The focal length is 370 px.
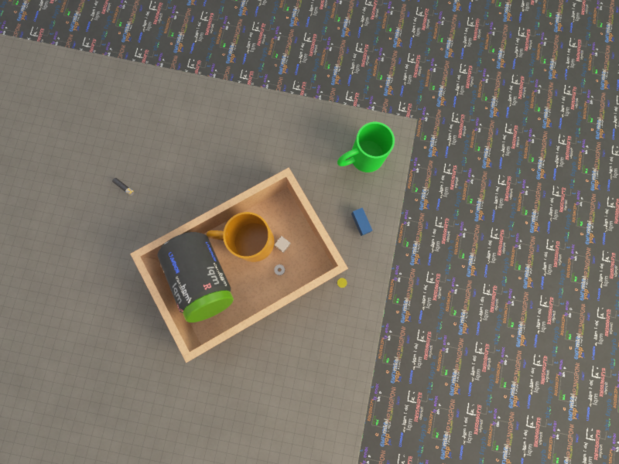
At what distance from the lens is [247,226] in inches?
27.33

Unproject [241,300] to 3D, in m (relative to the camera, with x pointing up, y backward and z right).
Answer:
(-0.125, -0.679, -0.125)

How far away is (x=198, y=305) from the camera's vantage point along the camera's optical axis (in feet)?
1.821

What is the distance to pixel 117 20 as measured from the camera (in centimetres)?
147.5

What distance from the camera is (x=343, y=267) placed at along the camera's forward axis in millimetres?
620

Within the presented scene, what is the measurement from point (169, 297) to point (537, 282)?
4.250 ft

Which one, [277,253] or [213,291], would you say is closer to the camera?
[213,291]

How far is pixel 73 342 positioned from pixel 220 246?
1.013 ft

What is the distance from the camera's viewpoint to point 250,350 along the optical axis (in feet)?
2.196

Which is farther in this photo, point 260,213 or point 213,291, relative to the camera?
point 260,213

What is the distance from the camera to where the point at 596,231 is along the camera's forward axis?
1.396 m

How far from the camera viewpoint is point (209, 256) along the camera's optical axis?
0.598 m

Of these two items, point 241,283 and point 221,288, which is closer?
point 221,288

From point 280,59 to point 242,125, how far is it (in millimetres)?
876

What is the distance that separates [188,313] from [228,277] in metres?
0.134

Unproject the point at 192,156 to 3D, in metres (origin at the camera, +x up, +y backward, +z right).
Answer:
(0.145, -0.718, -0.226)

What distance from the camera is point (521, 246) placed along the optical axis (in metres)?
1.382
